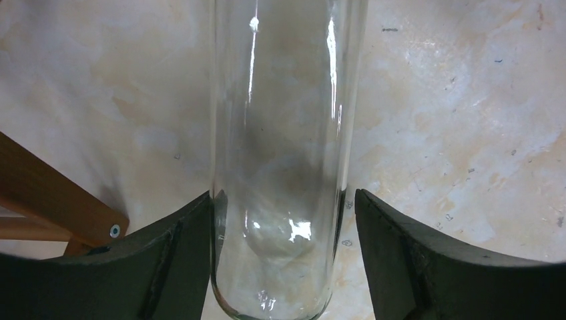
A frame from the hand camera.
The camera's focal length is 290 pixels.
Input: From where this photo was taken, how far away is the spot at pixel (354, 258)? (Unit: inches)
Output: The spot at pixel (354, 258) sits about 6.7 inches away.
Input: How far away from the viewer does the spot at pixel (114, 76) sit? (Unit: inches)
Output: 6.1 inches or so.
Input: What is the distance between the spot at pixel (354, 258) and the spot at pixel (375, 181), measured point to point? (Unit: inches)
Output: Estimated: 1.9 inches.
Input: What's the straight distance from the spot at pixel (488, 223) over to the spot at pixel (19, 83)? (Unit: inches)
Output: Close to 10.7 inches.
